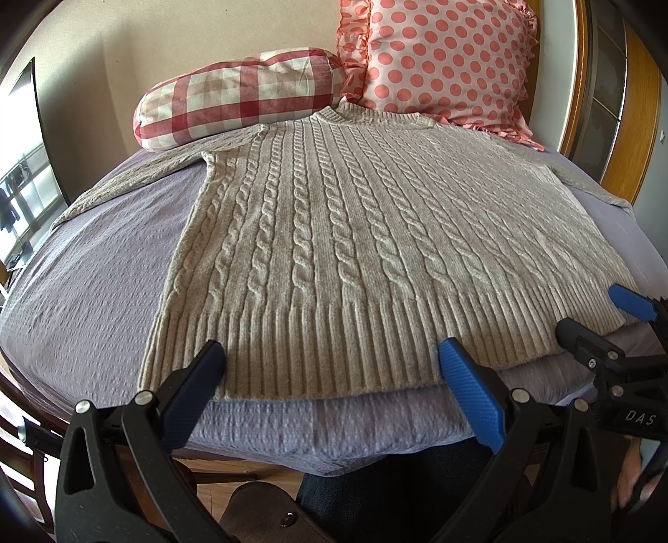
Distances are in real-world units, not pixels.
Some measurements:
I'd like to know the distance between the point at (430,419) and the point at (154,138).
56.1 centimeters

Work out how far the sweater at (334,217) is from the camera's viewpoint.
18.4 centimeters

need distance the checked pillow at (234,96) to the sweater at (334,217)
35.8 centimeters

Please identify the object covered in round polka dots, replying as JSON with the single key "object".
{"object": "pillow"}

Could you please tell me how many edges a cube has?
Twelve edges

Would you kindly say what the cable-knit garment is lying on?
A bed with a greyish-purple cover

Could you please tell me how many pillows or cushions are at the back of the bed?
Two

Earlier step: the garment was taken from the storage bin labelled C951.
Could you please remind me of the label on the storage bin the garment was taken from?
The garment was taken from the storage bin labelled C951.

